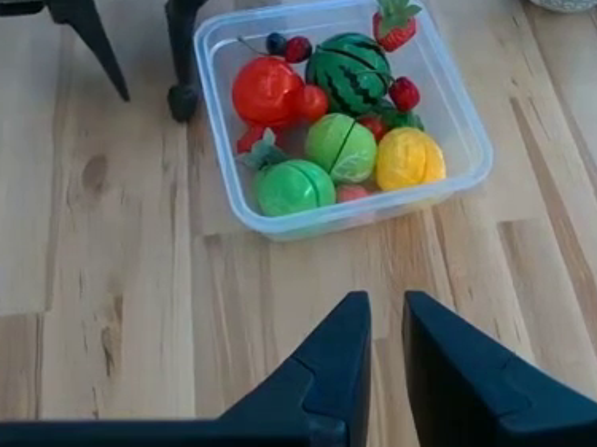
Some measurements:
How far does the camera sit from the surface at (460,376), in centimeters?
6.7 centimeters
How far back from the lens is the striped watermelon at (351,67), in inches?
14.8 inches
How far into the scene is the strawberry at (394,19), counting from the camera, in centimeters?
38.3 centimeters
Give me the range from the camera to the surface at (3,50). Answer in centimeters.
46.4 centimeters
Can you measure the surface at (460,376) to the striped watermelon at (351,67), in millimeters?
338 millimeters
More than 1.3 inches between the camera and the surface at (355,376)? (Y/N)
Y
